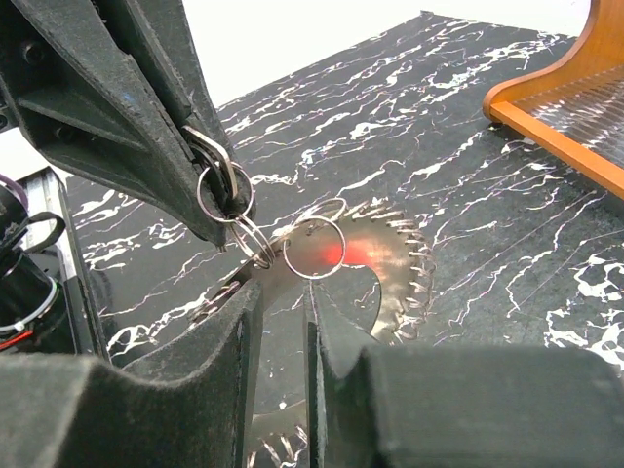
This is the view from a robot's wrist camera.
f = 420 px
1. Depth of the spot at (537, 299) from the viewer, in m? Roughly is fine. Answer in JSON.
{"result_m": 0.30}
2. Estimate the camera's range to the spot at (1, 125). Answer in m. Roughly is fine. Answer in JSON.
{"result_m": 0.15}
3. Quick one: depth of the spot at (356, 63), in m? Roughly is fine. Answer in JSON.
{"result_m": 0.69}
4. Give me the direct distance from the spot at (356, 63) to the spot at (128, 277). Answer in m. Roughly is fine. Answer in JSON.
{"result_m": 0.50}
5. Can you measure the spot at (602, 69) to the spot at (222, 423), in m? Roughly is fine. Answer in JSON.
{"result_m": 0.56}
